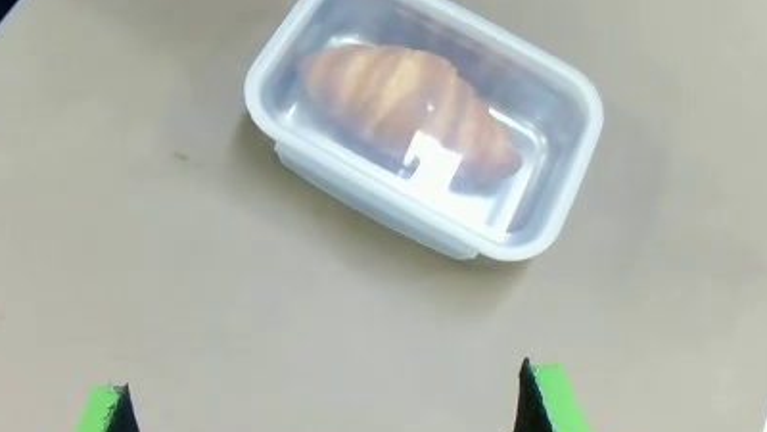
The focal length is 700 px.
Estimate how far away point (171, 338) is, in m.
0.384
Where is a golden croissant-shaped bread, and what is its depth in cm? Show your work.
Pixel: (386, 93)
Edges: (302, 74), (508, 135)
Size in pixels = √((508 − 302)² + (135 − 74)²) = 215 px
Real size ≈ 13.2 cm
Distance = focal length × real size ÷ size in pixels = 700 × 13.2 ÷ 215 = 43.0 cm
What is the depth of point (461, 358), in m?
0.392
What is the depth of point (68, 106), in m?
0.431
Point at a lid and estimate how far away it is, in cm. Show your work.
Pixel: (420, 112)
Edges: (275, 35), (572, 195)
Size in pixels = √((572 − 275)² + (195 − 35)²) = 337 px
Real size ≈ 19.5 cm
Distance = focal length × real size ÷ size in pixels = 700 × 19.5 ÷ 337 = 40.5 cm
